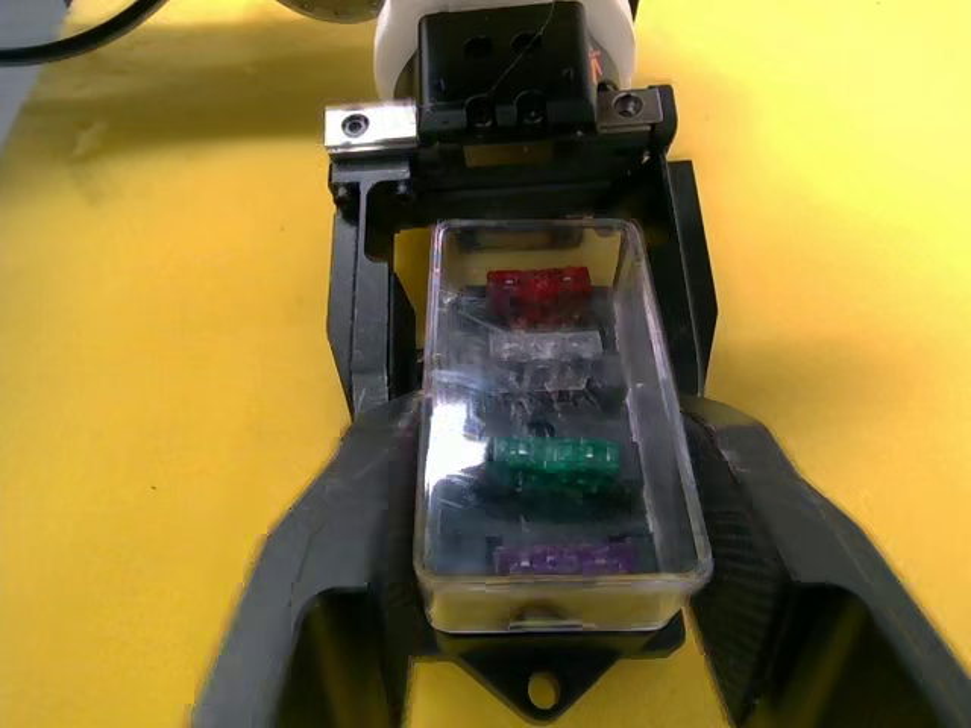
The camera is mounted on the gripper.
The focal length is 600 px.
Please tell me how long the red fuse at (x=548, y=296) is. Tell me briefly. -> The physical length of the red fuse at (x=548, y=296) comes to roughly 1.8 cm.
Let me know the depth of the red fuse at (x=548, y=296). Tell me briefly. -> The red fuse at (x=548, y=296) appears at a camera distance of 10.3 cm.
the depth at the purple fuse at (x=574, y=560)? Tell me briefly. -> In camera coordinates, the purple fuse at (x=574, y=560) has a depth of 7.6 cm.
